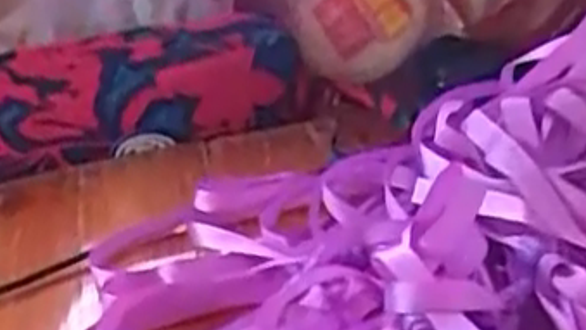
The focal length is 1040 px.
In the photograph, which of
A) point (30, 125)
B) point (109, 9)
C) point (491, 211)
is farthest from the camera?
point (109, 9)

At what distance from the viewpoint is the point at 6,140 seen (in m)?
0.541

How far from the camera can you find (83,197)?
0.541m

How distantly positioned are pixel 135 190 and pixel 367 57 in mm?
165

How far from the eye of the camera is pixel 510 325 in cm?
32.6

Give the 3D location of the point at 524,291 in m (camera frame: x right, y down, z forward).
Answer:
(0.074, 0.040, 0.331)

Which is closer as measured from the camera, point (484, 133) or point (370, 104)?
point (484, 133)

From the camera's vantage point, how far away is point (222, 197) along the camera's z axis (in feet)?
1.535

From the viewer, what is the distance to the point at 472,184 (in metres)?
0.349

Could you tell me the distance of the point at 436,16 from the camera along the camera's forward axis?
2.044ft

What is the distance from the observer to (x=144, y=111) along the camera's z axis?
560 mm

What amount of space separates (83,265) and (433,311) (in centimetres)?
19.2

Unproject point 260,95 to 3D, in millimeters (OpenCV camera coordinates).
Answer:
(-18, -37, 561)

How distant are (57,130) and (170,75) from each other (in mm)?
65

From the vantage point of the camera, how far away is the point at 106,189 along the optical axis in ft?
1.785

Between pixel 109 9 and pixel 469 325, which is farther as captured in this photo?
pixel 109 9

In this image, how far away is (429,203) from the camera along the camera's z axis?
14.68 inches

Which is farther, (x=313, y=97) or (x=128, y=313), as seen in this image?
(x=313, y=97)

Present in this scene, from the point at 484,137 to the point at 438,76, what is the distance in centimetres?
11.2

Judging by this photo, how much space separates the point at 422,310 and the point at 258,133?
0.817 ft

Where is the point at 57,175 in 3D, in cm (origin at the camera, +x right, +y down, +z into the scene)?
(-12.5, 0.6, 55.9)

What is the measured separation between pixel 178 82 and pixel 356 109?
0.099 m

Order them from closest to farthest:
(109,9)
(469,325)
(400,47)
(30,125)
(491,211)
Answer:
1. (469,325)
2. (491,211)
3. (30,125)
4. (109,9)
5. (400,47)
